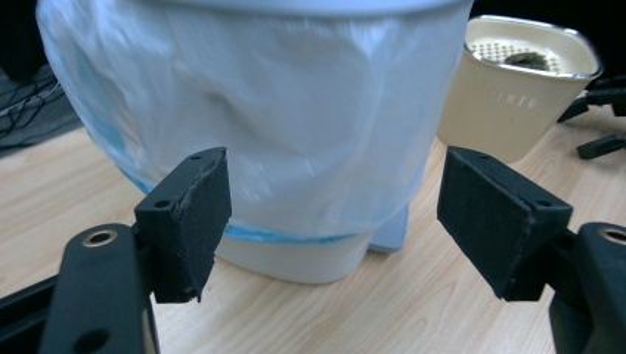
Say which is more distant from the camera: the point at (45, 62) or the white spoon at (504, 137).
Not in view.
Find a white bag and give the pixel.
(296, 133)
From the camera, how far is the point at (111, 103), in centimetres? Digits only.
15.1
